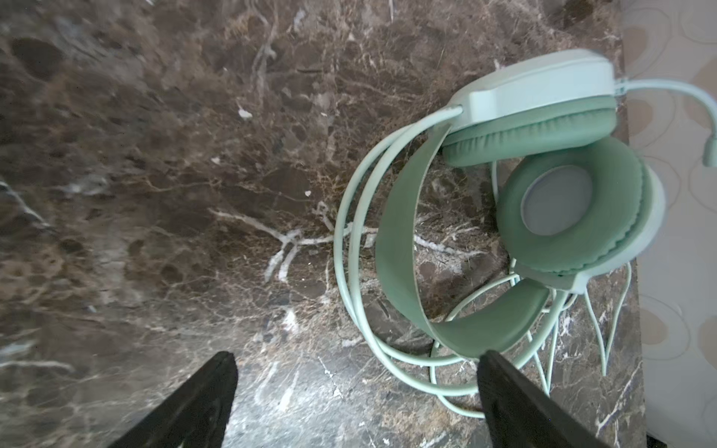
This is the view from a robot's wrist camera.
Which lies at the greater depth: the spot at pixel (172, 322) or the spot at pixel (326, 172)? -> spot at pixel (326, 172)
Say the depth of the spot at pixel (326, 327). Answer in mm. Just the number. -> 168
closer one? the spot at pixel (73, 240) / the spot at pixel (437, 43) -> spot at pixel (73, 240)
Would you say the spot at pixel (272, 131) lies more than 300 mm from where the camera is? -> No.
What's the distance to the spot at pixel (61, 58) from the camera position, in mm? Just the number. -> 115
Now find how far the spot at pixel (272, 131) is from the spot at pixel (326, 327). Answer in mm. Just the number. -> 123
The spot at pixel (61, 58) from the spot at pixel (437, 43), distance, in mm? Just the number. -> 239
